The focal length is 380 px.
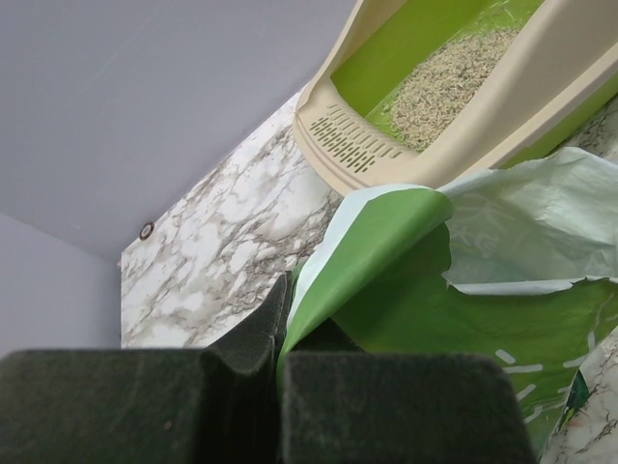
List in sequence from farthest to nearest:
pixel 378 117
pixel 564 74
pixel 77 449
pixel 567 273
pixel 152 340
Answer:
pixel 152 340, pixel 378 117, pixel 564 74, pixel 567 273, pixel 77 449

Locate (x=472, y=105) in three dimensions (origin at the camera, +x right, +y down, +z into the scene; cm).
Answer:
(12.5, -10.1, 29.1)

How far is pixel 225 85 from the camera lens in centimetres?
64.8

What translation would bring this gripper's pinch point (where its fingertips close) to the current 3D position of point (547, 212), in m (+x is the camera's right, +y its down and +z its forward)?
(0.117, -0.030, 0.026)

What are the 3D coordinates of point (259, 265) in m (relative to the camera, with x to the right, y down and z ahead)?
(-0.072, 0.039, 0.518)

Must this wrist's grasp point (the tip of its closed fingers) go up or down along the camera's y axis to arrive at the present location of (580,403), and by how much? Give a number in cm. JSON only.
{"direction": "down", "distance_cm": 9.8}

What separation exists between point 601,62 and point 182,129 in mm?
595

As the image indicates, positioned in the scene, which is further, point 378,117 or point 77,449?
point 378,117

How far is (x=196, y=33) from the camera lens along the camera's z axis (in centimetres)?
58.1

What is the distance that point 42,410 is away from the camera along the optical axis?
0.031 meters

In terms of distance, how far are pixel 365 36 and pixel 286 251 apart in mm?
291

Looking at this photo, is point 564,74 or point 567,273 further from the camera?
point 564,74

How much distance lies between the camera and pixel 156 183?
0.718 m

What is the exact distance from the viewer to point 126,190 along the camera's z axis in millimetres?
706

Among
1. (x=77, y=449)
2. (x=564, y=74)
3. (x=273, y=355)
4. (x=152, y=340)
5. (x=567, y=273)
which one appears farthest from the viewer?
(x=152, y=340)

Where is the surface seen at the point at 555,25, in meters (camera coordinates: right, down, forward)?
(0.171, -0.148, 0.263)

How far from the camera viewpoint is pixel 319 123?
436mm

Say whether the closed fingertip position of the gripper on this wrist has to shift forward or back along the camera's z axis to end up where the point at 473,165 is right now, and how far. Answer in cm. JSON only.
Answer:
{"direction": "forward", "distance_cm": 15.5}

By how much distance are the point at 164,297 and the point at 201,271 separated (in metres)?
0.082

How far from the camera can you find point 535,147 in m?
0.329

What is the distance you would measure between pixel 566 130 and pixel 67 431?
0.419m

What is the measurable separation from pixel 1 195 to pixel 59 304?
210mm

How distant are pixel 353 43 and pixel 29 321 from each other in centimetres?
60.5

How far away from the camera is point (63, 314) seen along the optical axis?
61.0 centimetres

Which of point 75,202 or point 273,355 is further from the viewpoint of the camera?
point 75,202

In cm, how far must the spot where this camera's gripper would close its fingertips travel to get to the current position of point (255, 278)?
36.8

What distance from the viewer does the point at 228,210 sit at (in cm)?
62.5
